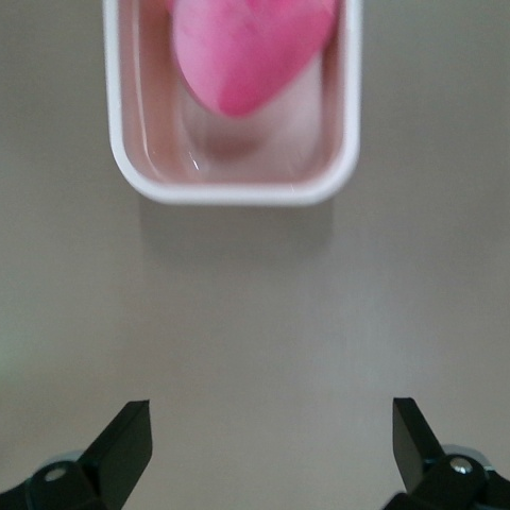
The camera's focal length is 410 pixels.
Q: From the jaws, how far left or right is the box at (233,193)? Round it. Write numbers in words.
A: Left by two inches.
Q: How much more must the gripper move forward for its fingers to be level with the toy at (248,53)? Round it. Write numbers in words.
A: Eleven inches.
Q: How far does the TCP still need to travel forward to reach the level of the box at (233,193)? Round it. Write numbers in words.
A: Nine inches.
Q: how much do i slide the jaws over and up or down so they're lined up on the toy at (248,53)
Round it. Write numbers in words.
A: Left by one inch, up by nine inches.
